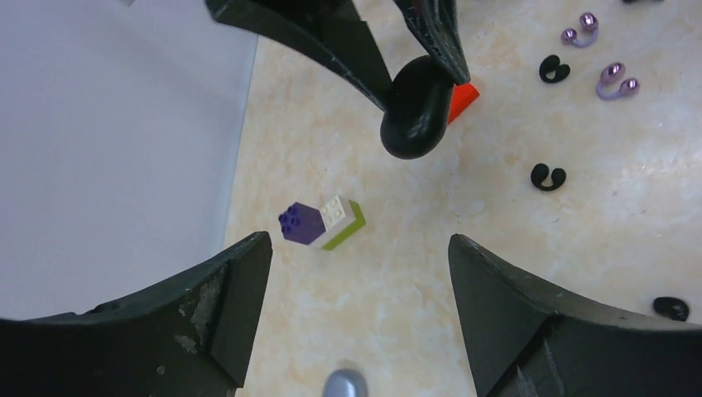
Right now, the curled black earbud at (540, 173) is 0.23 m from the gripper tips.
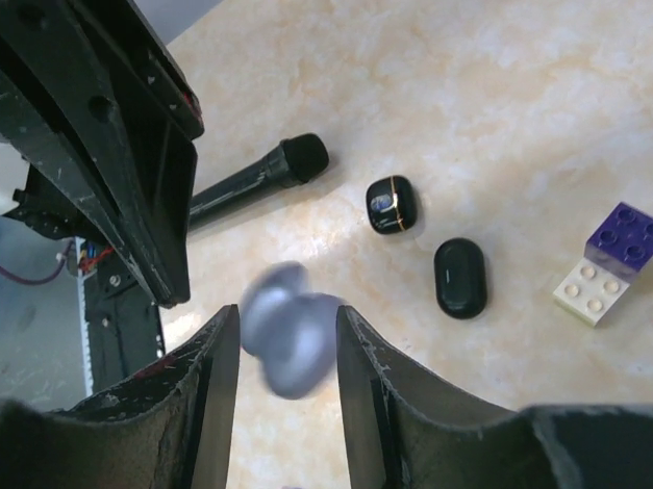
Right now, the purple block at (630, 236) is 0.23 m from the gripper tips.
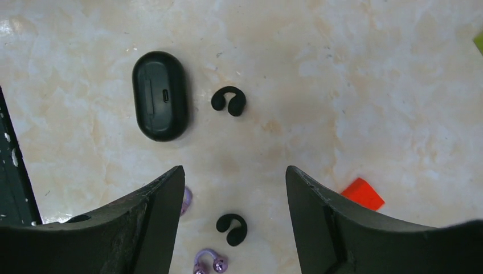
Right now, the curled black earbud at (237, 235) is 0.08 m from the gripper tips.
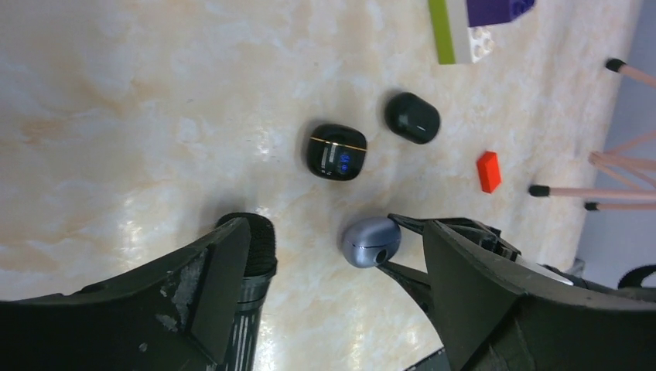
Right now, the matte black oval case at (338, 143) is 0.12 m from the gripper tips.
